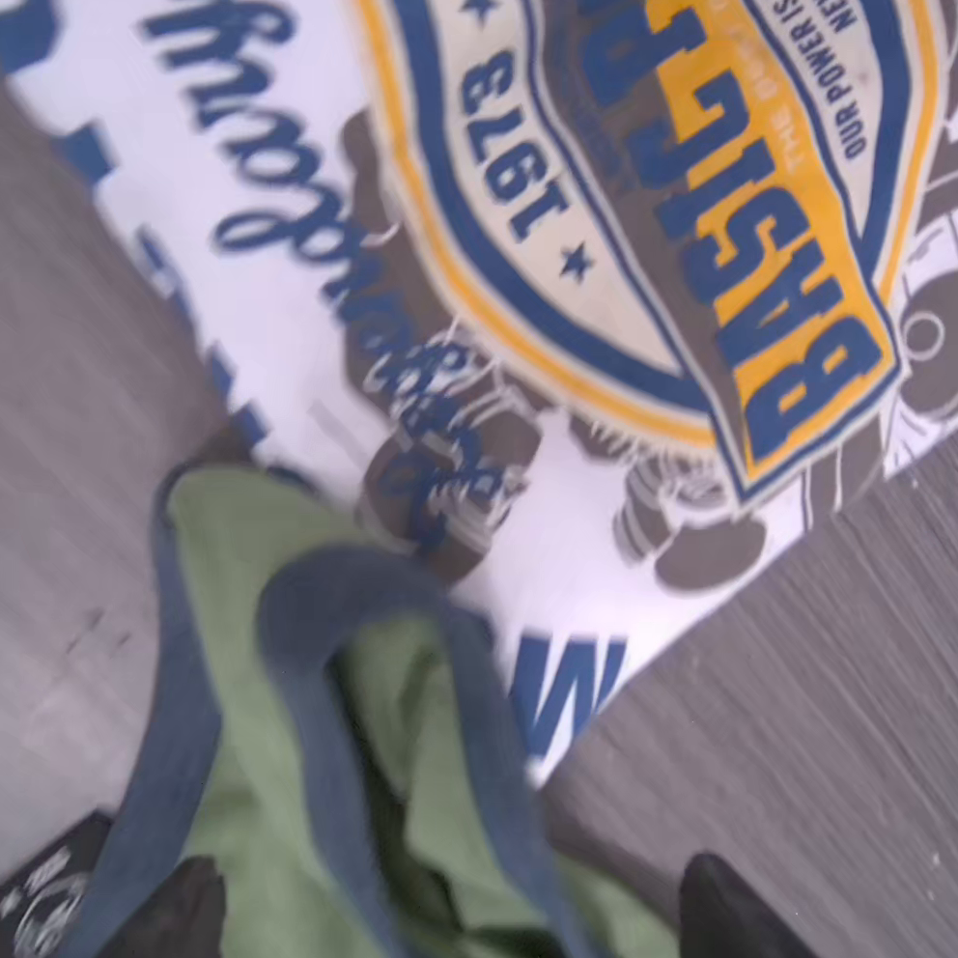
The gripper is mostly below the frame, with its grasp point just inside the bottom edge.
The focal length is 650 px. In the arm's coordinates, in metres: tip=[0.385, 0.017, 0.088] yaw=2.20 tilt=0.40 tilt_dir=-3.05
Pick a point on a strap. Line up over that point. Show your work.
Strap: at (147, 839)
Where the gripper would land: (362, 707)
Gap right in the picture ≈ -0.055 m
Gap up in the picture ≈ -0.028 m
Picture right, in the arm's axes = (cos(yaw), sin(yaw)) = (cos(2.20), sin(2.20)) = (-0.589, 0.808)
Picture up, in the arm's axes = (-sin(yaw), cos(yaw)) = (-0.808, -0.589)
Move = gap right × picture right + gap up × picture up = -0.055 × (-0.589, 0.808) + (-0.028) × (-0.808, -0.589) = (0.055, -0.028) m
Target = tip + move = (0.385, 0.017) + (0.055, -0.028) = (0.440, -0.011) m
Distance to move = √(0.055² + (-0.028)²) = 0.062 m
Already lined up (within 0.02 m)? 0.062 ≥ 0.02, so no
